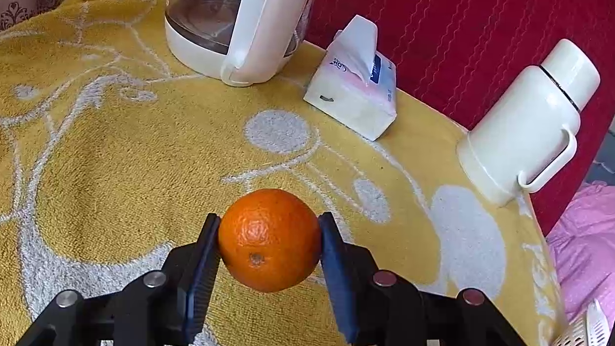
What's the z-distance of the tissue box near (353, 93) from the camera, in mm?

290

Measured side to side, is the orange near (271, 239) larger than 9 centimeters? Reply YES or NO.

NO

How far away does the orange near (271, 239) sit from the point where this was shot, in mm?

100

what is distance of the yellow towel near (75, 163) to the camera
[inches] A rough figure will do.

6

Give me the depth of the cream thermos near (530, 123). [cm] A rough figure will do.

28

